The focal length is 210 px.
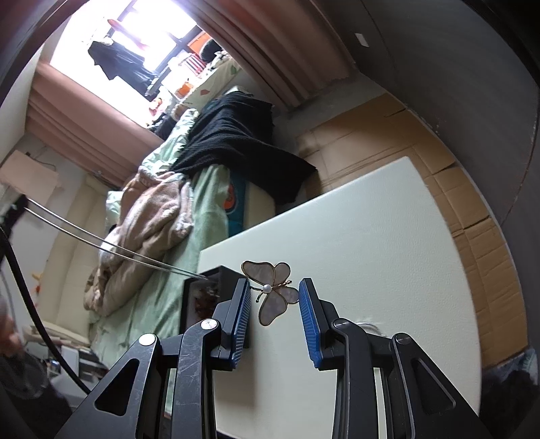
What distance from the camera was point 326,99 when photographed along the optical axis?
120.3cm

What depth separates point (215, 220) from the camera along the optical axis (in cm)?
54.7

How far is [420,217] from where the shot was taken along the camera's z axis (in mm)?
189

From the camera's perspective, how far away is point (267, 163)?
799 millimetres

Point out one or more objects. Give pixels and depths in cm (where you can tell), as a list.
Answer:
- pearly butterfly brooch [270,304]: 12.4 cm
- white table [371,253]: 21.6 cm
- black box [203,297]: 32.3 cm
- tweezers [101,241]

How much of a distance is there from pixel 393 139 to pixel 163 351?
1.012 metres

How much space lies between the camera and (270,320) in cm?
12.1

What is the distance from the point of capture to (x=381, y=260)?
0.205 meters

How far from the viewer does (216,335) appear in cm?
7.3

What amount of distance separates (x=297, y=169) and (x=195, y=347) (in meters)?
0.913

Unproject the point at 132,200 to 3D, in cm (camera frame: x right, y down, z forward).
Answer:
(-55.5, -12.7, 68.1)

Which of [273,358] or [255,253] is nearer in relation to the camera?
[273,358]

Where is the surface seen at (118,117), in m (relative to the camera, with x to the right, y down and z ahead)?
(-1.330, -0.991, 1.205)

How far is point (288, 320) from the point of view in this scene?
0.247 m

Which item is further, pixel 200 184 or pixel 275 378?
pixel 200 184

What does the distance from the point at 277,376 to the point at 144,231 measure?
0.546 meters

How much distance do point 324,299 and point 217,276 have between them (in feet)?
0.538

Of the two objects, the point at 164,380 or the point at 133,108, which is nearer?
the point at 164,380
